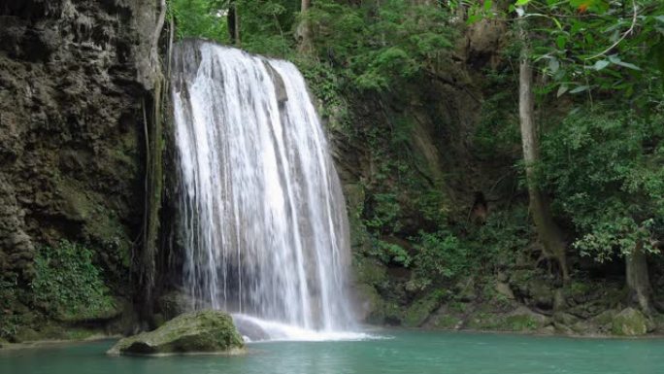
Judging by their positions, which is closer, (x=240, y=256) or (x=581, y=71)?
(x=581, y=71)

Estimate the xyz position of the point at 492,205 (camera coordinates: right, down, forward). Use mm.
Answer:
(4162, 478, 18969)

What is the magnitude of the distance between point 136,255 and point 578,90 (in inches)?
462

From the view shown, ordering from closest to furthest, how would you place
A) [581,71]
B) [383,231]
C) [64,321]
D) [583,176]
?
[581,71] → [64,321] → [583,176] → [383,231]

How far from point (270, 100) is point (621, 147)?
23.7 feet

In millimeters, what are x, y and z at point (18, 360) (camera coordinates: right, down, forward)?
(-3972, 2204, 9289)

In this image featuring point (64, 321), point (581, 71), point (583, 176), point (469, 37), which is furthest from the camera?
point (469, 37)

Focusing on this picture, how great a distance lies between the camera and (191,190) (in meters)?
13.6

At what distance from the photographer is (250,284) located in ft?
44.4

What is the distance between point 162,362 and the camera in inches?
342

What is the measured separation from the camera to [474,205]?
19.3 metres

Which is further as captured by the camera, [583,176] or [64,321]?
[583,176]

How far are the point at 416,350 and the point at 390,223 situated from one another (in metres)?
6.79

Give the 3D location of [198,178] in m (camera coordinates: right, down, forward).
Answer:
(-2.51, -0.16, 13.76)

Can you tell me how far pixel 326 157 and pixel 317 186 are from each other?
0.99 m

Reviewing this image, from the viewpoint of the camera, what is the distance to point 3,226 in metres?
11.4

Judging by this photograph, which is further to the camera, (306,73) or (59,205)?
(306,73)

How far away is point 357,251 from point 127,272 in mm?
5349

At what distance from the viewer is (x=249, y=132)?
15.0 meters

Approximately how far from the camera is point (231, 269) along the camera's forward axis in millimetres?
13477

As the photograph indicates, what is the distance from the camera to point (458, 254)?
17.5 meters

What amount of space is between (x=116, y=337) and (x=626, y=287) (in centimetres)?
998

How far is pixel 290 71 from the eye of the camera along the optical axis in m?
17.2
